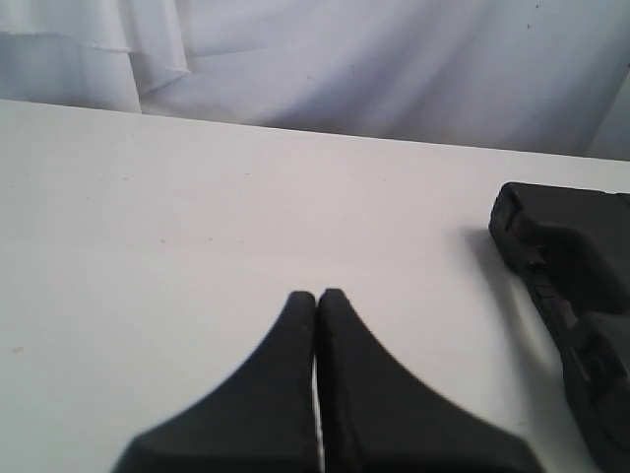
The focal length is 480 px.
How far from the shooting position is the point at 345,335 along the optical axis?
0.092 meters

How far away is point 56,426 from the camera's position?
0.949 feet

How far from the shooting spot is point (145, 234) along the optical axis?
0.456m

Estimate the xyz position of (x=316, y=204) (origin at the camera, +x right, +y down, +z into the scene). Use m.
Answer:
(0.004, -0.011, 0.524)

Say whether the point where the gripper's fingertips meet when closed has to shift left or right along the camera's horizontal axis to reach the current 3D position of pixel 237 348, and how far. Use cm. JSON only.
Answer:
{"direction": "left", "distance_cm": 5.6}

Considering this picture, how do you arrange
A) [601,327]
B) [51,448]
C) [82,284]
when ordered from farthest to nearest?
1. [82,284]
2. [601,327]
3. [51,448]

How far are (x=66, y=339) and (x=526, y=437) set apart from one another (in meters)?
0.314

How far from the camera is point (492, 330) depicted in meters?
0.382

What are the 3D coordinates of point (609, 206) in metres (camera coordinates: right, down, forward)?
(0.272, -0.008, 0.450)

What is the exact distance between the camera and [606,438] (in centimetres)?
27.7

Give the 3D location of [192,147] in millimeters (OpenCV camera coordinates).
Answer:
(-155, -86, 622)

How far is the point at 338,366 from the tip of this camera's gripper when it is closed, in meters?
0.039

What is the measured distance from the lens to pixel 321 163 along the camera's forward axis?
61.0 centimetres

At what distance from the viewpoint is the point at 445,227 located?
0.503 meters

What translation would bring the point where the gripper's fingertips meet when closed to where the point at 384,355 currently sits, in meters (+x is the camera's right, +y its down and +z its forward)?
(0.011, -0.007, -0.034)

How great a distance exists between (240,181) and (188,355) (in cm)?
25.4

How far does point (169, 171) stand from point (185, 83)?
0.338 m

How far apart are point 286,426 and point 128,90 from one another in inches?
33.04

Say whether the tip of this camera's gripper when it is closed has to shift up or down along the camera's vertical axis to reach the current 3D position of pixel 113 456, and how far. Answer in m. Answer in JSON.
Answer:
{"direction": "down", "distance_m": 0.105}

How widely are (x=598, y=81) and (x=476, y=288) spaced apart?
65.1 cm

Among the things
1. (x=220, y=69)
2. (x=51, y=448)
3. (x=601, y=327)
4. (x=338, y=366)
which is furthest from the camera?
(x=220, y=69)

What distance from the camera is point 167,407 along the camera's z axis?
30.5cm

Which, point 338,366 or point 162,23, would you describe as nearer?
point 338,366

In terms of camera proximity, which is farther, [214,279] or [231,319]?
[214,279]

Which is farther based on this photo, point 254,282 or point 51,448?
point 254,282

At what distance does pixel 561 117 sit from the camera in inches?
35.72

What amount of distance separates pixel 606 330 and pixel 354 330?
10.93 inches
